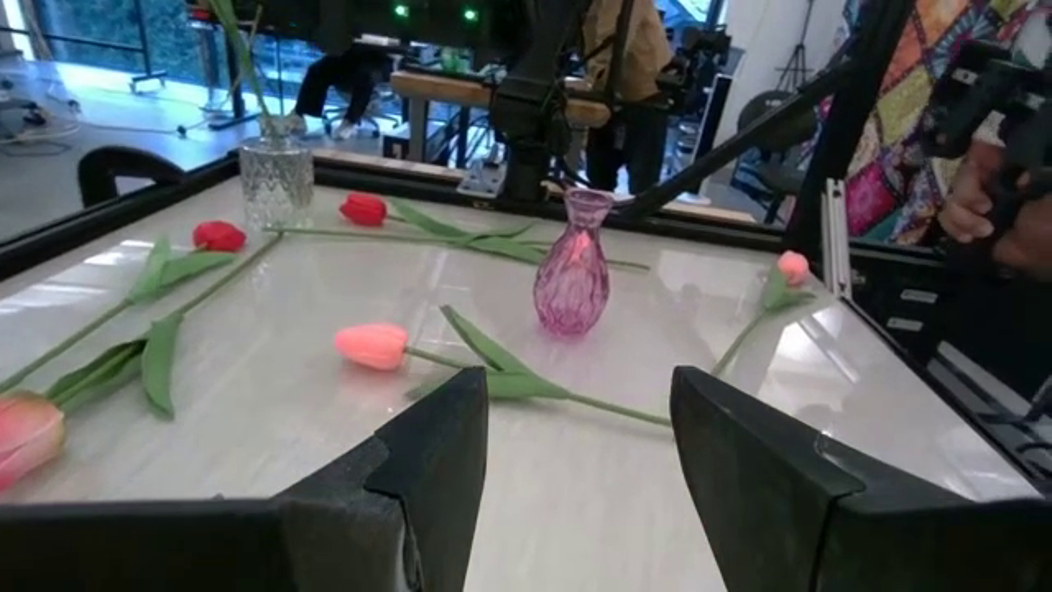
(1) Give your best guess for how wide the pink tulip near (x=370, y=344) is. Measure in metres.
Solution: 0.028 m
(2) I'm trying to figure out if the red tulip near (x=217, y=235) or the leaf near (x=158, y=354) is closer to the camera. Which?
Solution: the leaf
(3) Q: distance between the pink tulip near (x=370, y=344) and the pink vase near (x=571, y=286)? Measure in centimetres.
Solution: 15.2 cm
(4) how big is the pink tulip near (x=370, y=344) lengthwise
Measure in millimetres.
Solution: 43 mm
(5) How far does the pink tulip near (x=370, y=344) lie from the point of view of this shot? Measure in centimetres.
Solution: 33.9 cm
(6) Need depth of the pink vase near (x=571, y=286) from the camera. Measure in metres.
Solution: 0.404 m
